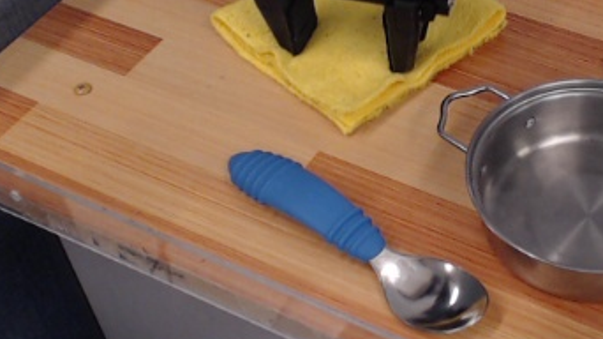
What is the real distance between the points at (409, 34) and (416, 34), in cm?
0.3
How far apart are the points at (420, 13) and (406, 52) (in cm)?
2.6
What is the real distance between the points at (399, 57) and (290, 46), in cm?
5.6
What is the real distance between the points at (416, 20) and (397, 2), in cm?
1.2
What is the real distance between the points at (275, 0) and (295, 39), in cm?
3.3
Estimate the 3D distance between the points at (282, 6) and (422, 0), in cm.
6.8
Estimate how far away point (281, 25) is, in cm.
50.0
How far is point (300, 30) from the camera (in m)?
0.519
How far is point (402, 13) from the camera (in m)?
0.468
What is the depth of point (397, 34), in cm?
48.1
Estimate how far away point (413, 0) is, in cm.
46.4
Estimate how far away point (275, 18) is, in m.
0.496
